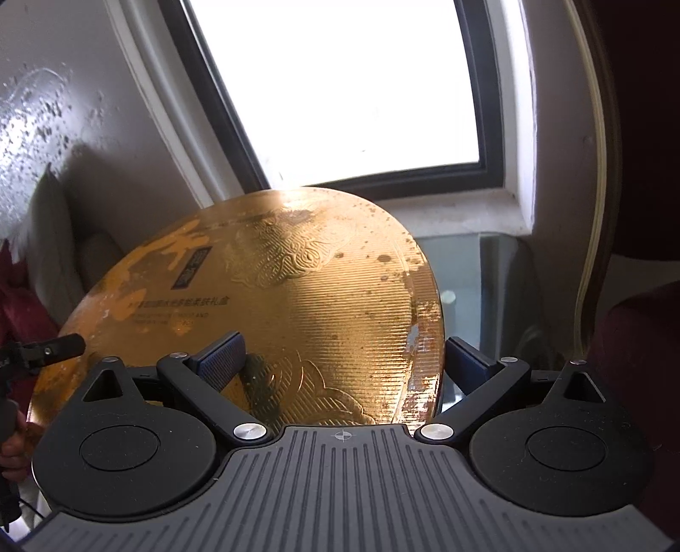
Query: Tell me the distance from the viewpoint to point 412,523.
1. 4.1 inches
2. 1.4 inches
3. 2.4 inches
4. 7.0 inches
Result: 2. 1.4 inches
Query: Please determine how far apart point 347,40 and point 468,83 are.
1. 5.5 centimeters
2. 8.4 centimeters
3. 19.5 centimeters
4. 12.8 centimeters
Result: 3. 19.5 centimeters
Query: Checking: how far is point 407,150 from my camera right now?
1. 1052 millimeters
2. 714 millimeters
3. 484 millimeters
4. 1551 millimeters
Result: 3. 484 millimeters
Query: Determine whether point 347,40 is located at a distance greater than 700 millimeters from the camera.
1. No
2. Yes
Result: 1. No
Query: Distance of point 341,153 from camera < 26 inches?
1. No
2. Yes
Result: 2. Yes
